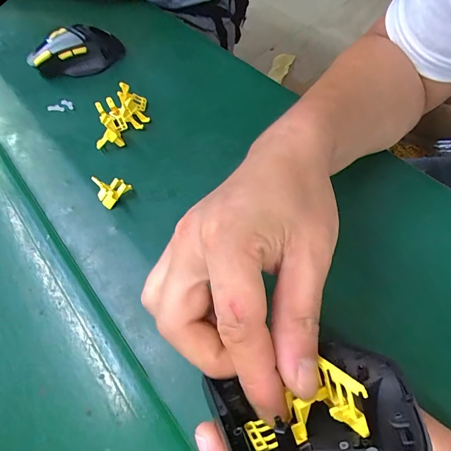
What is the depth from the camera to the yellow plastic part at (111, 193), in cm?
32.1
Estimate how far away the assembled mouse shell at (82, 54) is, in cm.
44.9
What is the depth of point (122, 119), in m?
0.364
